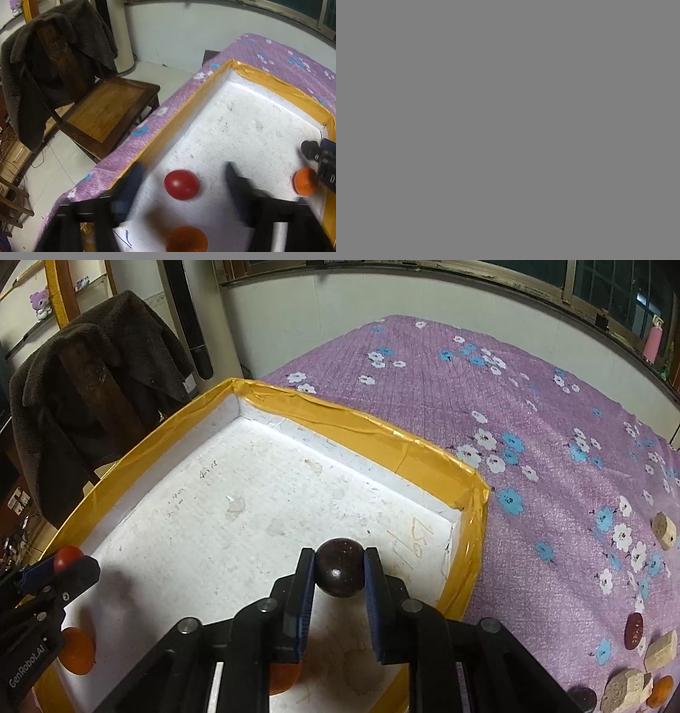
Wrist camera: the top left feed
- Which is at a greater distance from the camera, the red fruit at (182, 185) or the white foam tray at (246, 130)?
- the white foam tray
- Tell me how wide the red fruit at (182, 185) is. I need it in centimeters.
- 3.2 cm
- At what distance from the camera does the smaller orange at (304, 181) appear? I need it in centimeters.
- 11.5 cm
